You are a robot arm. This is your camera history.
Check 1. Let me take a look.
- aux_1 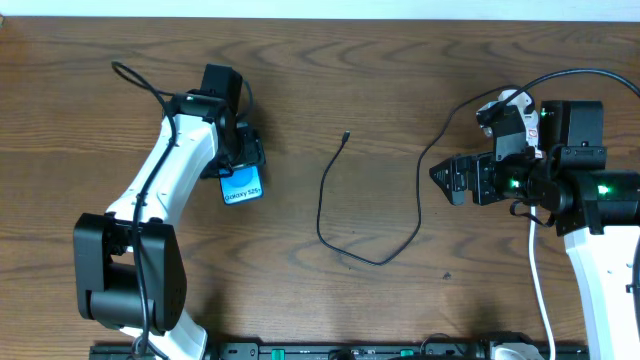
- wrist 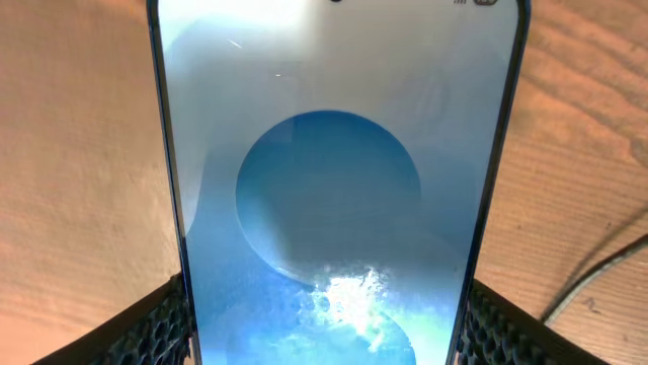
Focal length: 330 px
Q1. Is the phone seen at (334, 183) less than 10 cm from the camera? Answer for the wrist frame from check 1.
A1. yes

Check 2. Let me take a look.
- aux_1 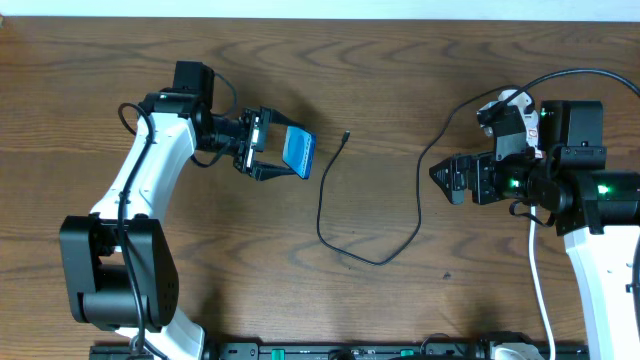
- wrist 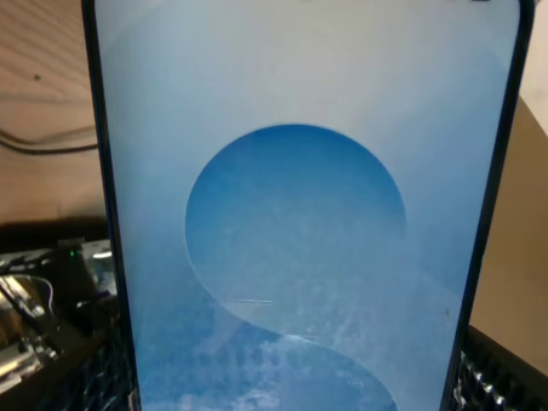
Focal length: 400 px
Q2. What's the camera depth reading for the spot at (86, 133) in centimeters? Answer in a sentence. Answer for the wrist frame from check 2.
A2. The z-distance from the camera to the spot at (86, 133) is 32.5 cm.

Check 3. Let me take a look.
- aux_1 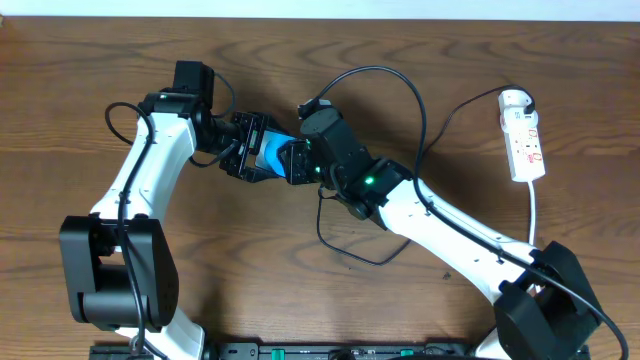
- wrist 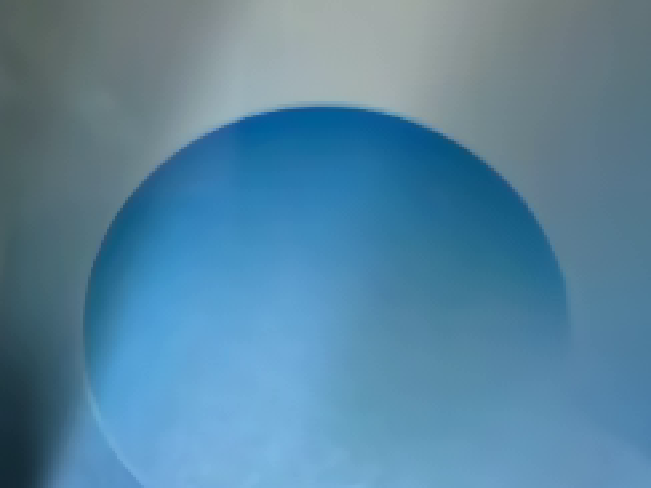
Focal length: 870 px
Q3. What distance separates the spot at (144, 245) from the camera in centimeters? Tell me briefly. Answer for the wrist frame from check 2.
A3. The spot at (144, 245) sits 8.3 cm from the camera.

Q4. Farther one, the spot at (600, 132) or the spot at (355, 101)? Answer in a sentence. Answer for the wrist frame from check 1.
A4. Of the spot at (600, 132) and the spot at (355, 101), the one farther from the camera is the spot at (600, 132).

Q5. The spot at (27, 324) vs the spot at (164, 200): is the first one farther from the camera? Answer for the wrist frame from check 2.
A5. yes

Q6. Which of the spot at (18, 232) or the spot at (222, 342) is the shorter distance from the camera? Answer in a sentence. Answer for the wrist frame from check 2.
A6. Comparing how far the spot at (18, 232) and the spot at (222, 342) are from the camera, the nearer is the spot at (222, 342).

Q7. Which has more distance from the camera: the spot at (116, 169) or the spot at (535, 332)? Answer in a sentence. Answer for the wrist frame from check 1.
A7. Between the spot at (535, 332) and the spot at (116, 169), the greater distance from the camera belongs to the spot at (116, 169).

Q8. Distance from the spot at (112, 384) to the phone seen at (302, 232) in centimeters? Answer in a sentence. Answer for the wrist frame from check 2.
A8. The phone seen at (302, 232) and the spot at (112, 384) sit about 5.5 cm from each other.

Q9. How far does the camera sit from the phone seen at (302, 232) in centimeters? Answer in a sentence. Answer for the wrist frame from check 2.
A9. Relative to the camera, the phone seen at (302, 232) sits at a depth of 7.9 cm.

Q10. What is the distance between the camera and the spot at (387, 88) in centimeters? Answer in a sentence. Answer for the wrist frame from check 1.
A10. The distance from the camera to the spot at (387, 88) is 6.9 cm.

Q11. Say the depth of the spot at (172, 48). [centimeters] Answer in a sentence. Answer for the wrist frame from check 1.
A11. The estimated depth of the spot at (172, 48) from the camera is 6.8 cm.

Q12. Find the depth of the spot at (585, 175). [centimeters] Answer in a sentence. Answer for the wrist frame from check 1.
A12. The picture puts the spot at (585, 175) at a depth of 17.5 cm.

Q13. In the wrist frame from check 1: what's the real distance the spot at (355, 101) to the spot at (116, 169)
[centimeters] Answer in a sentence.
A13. The 3D distance between the spot at (355, 101) and the spot at (116, 169) comes to 14.4 cm.

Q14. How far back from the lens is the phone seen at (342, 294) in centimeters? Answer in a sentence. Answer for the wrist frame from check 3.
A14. From where the picture was taken, the phone seen at (342, 294) is about 7.8 cm away.

